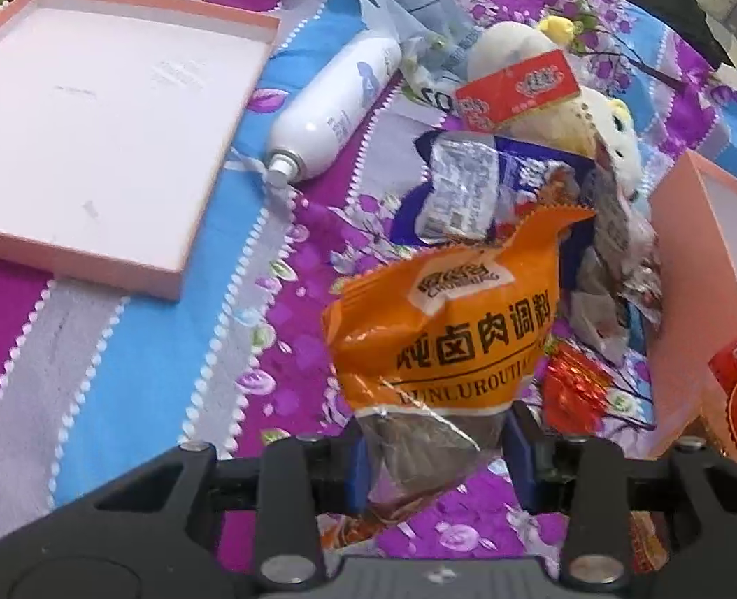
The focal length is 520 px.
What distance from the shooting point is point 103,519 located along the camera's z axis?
0.068m

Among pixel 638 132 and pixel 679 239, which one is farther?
pixel 638 132

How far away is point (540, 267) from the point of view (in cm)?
14.5

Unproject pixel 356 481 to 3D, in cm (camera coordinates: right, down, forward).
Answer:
(-0.3, 3.6, 10.0)

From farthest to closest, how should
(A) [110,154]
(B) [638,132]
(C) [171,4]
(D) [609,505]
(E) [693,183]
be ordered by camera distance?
(B) [638,132], (C) [171,4], (E) [693,183], (A) [110,154], (D) [609,505]

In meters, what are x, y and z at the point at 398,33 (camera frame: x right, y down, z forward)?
(0.024, -0.281, 0.503)

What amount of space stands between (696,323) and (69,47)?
0.641 meters

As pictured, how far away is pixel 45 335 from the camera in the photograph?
10.87 inches

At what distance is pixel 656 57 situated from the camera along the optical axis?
2.077ft

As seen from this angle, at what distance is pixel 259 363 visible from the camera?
312mm

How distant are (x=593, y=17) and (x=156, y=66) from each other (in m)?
0.550

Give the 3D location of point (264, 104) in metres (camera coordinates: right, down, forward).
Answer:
(-0.101, -0.180, 0.459)

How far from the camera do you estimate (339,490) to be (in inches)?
3.83

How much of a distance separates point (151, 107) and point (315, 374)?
0.926 ft

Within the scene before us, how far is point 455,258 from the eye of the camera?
139 millimetres

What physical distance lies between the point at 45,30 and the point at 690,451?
0.634 meters

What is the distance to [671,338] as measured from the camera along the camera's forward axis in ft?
1.271

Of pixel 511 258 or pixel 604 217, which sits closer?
pixel 511 258

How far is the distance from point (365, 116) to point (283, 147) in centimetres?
14.1

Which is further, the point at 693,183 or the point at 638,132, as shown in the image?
the point at 638,132

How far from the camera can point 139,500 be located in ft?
0.271

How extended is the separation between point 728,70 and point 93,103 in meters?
1.288

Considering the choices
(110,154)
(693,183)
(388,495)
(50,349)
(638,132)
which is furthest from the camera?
(638,132)
